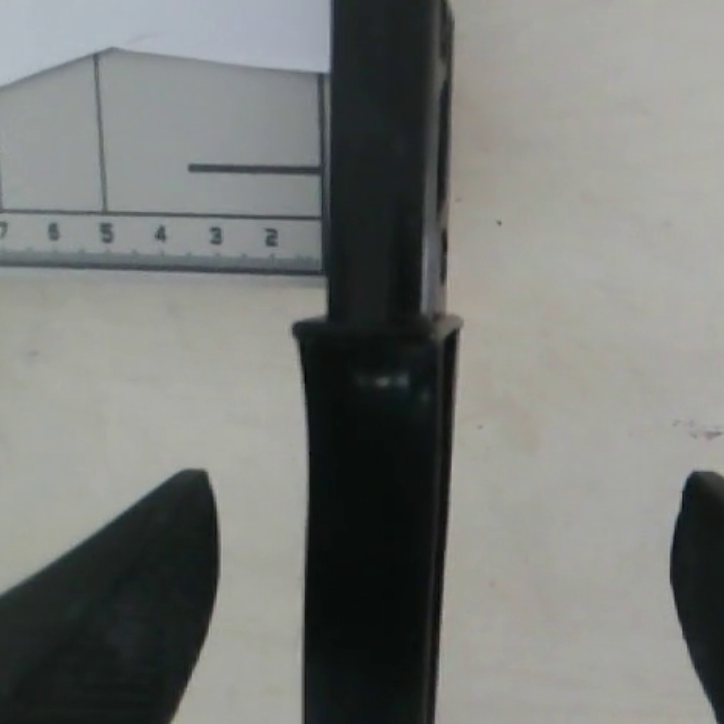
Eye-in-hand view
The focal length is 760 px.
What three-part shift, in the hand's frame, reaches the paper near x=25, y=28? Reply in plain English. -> I'd say 2.9 in left, 2.9 in up and 1.7 in forward.
